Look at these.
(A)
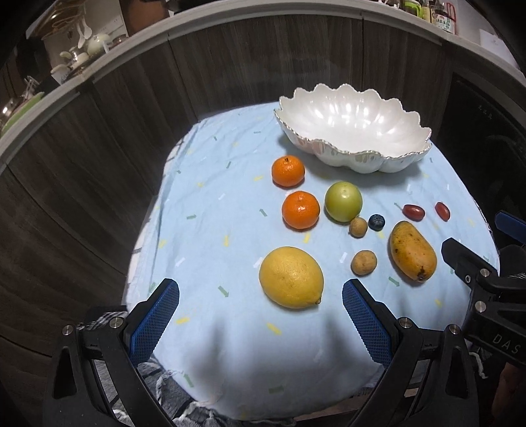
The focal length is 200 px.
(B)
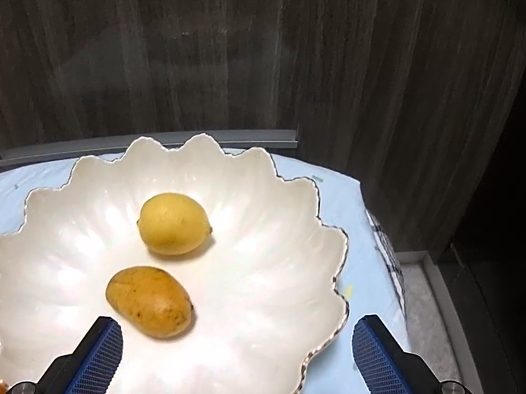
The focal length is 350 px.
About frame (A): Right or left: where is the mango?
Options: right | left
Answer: right
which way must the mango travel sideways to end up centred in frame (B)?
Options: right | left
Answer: right
